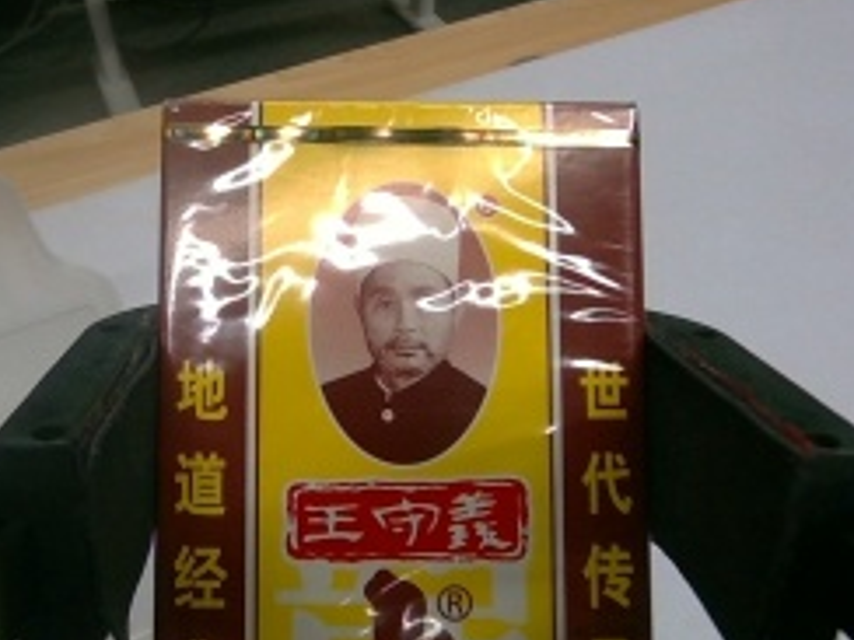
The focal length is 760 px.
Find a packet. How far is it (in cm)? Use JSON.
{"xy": [400, 564], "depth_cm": 8.5}
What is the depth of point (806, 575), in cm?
6.8
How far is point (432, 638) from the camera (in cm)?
8.4
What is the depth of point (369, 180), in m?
0.090
